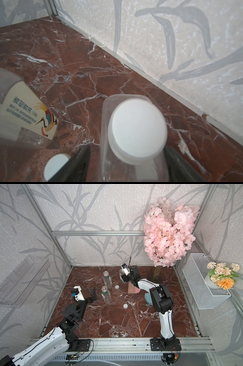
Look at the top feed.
**Which way is the white cap @ <137, 127> from the hand, and how far along each of the hand's axes?
A: right by 0.7cm / up by 3.8cm / back by 1.2cm
B: right by 0.7cm / down by 3.8cm / back by 1.2cm**
A

